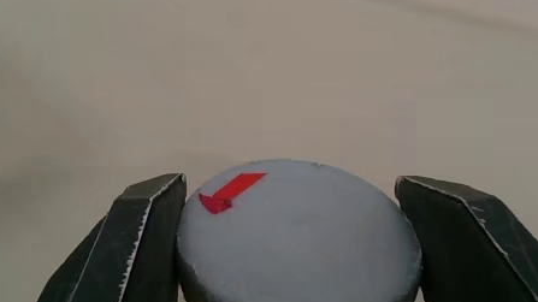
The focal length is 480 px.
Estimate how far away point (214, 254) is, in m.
0.08
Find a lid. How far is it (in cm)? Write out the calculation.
Location: (296, 255)
Opposite edges: (177, 250), (420, 272)
Size in the image = √((420 − 177)² + (272 − 250)²) = 244 px
Physical size ≈ 4.3 cm
Distance = focal length × physical size ÷ size in the image = 480 × 4.3 ÷ 244 = 8.5 cm
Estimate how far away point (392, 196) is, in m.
0.16
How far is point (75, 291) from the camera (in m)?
0.06
